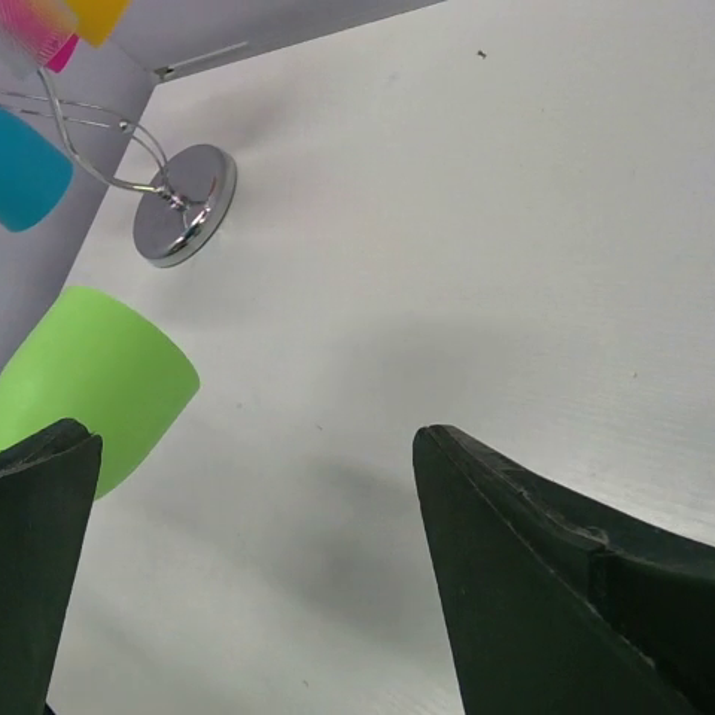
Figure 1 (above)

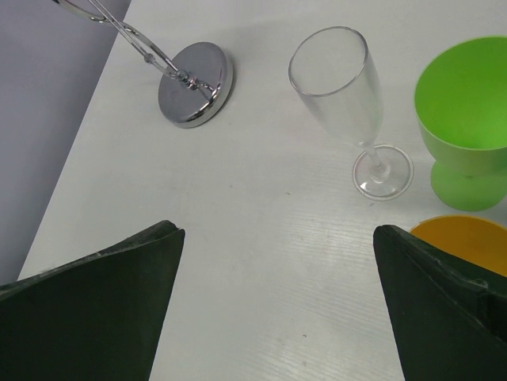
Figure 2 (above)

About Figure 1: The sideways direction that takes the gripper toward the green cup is left.
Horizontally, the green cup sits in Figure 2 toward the right.
